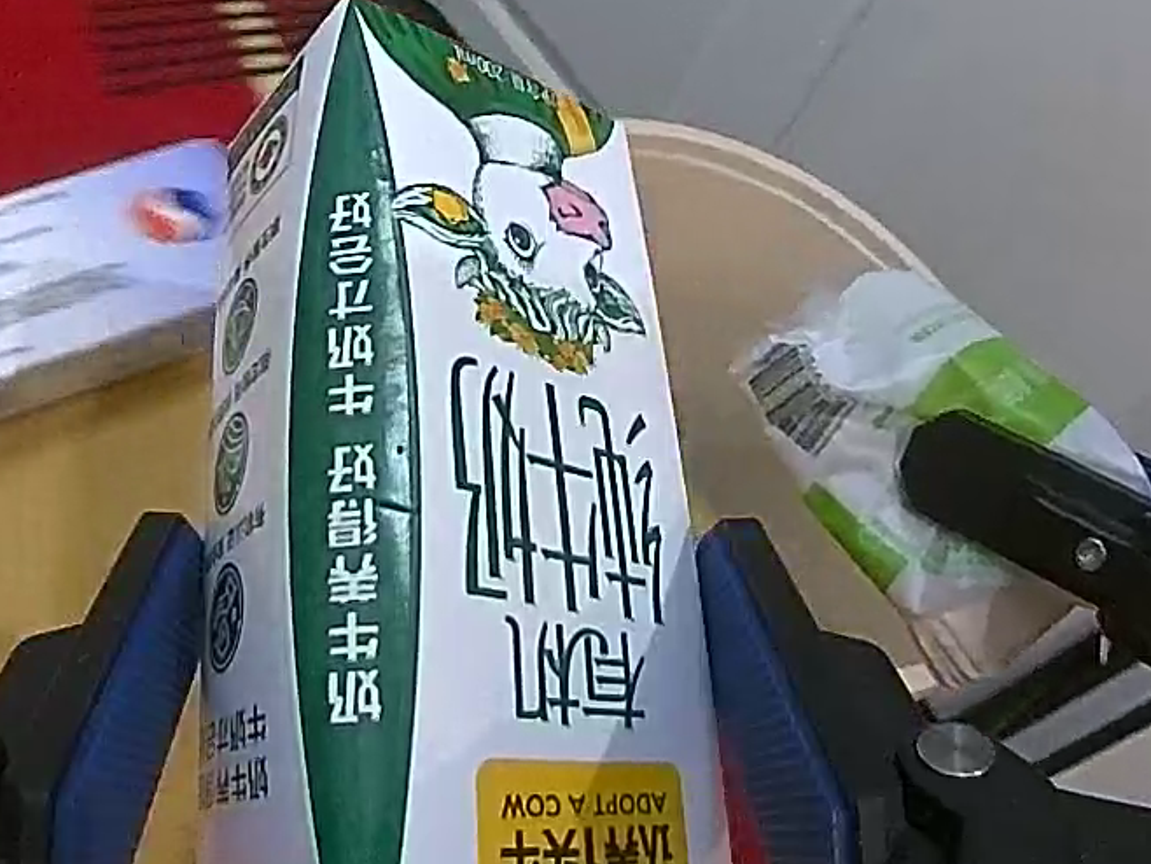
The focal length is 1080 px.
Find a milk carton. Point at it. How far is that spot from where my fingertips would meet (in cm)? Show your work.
Where the fingertips would meet: at (446, 566), depth ~ 13.1 cm
Milk carton: at (459, 731), depth ~ 8.9 cm
Ahead = object depth - fingertip depth = 8.9 - 13.1 = -4.2 cm
Right of the fingertips ~ 0.1 cm
Down from the fingertips ~ 0.4 cm
Total distance = sqrt(ahead**2 + right**2 + down**2) = sqrt((-4.2)**2 + 0.1**2 + 0.4**2) = 4.2 cm
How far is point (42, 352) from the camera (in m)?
0.20
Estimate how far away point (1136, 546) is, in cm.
12.5
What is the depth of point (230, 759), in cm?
9.3
